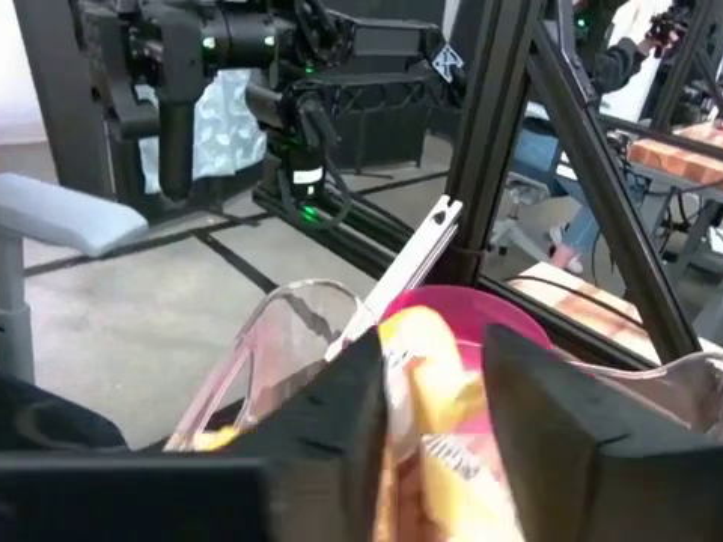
1. If the two objects were slid sideways until they lined up along the camera's line of sight, which would be blocked from view, the yellow food packet located at (x=433, y=443) or the pink lid located at (x=470, y=319)?
the pink lid
2. If a photographer sorted just the pink lid located at (x=470, y=319) and the yellow food packet located at (x=433, y=443) into near and far layers, would the yellow food packet located at (x=433, y=443) go in the background or the foreground?
the foreground
